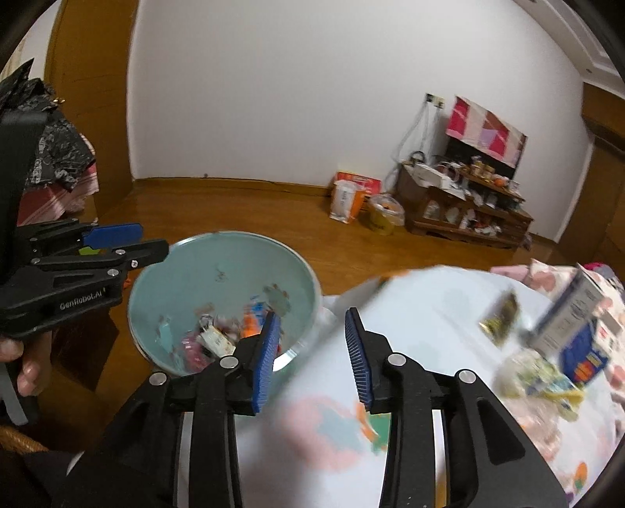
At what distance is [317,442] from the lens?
12.7 centimetres

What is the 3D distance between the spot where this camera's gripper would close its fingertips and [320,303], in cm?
12.6

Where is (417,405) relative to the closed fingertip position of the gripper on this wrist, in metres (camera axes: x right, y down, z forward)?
(0.029, 0.006, -0.076)

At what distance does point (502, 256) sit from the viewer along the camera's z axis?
5.489 feet

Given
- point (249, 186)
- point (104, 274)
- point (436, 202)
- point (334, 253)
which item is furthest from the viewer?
point (249, 186)

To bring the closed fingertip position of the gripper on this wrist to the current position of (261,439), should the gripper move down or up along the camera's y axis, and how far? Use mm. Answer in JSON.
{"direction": "down", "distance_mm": 87}

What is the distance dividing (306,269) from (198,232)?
1265mm

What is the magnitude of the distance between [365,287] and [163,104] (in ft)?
6.74

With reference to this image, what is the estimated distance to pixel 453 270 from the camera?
307mm

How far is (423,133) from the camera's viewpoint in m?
1.63

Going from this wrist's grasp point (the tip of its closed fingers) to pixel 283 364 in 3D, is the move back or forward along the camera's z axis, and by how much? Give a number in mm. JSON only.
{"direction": "forward", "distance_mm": 62}

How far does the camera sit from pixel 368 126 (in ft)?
5.37

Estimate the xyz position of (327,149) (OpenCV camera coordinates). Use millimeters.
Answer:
(144, -836, 1761)

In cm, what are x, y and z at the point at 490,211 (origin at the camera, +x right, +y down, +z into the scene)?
(151.1, -37.1, 156.9)

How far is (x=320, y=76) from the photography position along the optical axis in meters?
1.40

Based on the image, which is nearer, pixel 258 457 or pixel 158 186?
pixel 258 457

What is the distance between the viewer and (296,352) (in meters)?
0.20

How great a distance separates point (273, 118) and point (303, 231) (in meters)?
0.91

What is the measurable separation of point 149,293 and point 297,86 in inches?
69.19

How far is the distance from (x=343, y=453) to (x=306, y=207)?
171.8 centimetres

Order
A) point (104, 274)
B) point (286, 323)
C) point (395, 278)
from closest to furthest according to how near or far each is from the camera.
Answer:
point (104, 274) < point (395, 278) < point (286, 323)

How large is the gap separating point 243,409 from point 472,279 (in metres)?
0.35

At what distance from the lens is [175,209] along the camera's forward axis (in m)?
1.52

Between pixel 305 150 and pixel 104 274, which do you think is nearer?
pixel 104 274

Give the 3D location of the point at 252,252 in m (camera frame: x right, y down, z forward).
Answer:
(-0.081, -0.006, 0.346)

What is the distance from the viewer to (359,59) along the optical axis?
130.1cm
